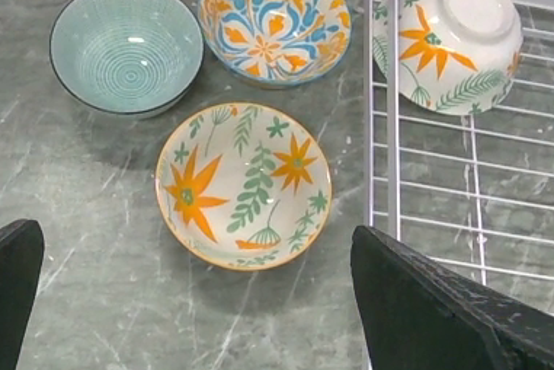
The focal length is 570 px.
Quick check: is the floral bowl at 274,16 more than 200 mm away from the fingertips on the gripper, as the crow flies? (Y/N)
Y
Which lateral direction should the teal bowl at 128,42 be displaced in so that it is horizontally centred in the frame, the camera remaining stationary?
right
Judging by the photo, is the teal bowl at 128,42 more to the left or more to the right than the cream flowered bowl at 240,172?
left
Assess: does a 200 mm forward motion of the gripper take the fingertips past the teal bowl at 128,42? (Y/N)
N
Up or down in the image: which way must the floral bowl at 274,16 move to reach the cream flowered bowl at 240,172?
down
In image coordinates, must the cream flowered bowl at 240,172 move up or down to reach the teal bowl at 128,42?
up
